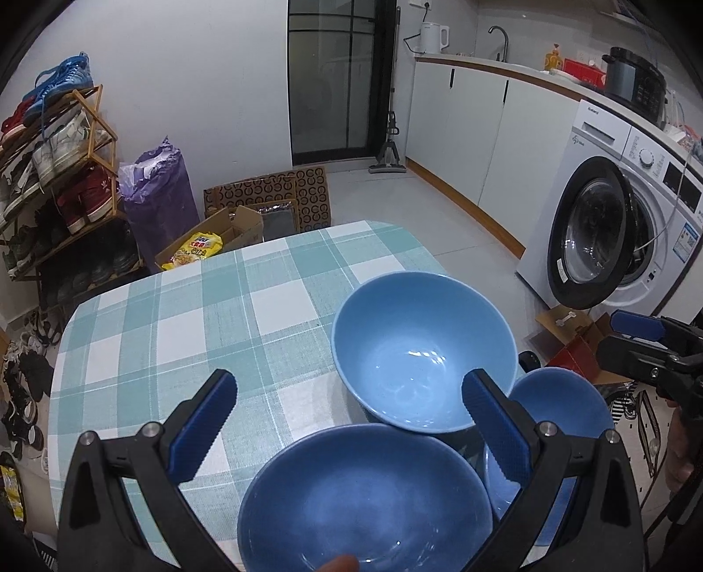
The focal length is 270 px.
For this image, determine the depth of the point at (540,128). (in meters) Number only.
0.753
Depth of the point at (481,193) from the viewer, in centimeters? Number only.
123.9
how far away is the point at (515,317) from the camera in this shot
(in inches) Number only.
35.5
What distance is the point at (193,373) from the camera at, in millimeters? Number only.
269
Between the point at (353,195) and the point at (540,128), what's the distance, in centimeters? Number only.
106.1
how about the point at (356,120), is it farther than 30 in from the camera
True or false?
true
